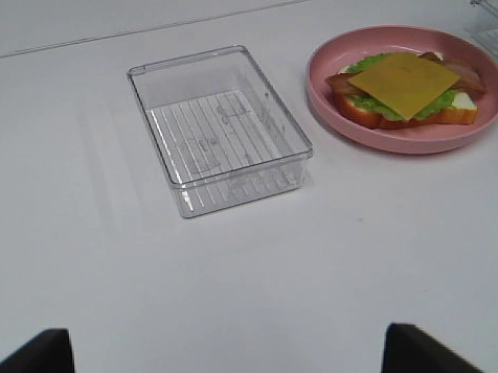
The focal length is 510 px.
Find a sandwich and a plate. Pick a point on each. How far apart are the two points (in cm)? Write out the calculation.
Sandwich: pixel (399, 90), depth ≈ 53.2 cm
Plate: pixel (349, 46), depth ≈ 62.1 cm
Gap across the image ≈ 8.1 cm
Depth gap = 62.1 - 53.2 = 8.9 cm
Total distance = sqrt(gap across the image^2 + depth gap^2) = sqrt(8.1^2 + 8.9^2) = 12.0 cm
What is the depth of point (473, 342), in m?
0.387
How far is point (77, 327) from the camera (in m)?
0.401
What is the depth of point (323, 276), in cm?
42.9
